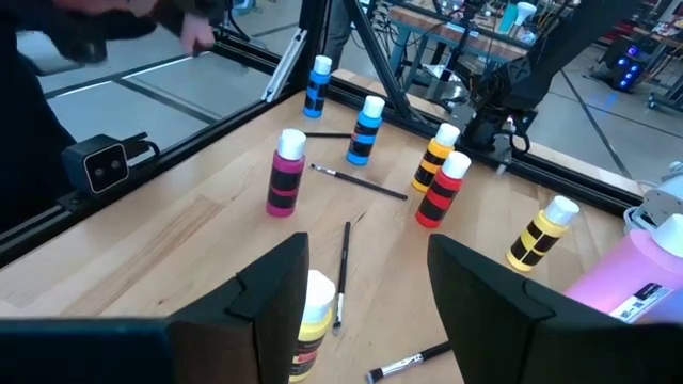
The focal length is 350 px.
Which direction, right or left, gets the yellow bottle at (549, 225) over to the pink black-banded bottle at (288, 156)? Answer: left
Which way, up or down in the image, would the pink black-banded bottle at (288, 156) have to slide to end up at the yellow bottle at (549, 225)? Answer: down
